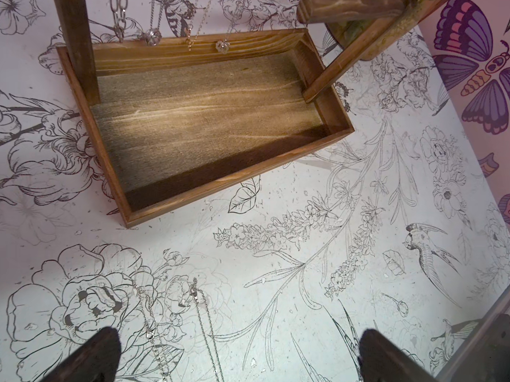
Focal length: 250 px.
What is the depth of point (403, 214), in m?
0.395
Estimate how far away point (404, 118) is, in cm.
46.0
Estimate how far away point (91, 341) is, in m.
0.080
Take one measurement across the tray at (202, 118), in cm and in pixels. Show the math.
Actual size ≈ 15.0 cm
Opposite edges: (182, 38), (241, 181)
Apparent size = √((241 − 182)² + (181 − 38)²) = 155 px
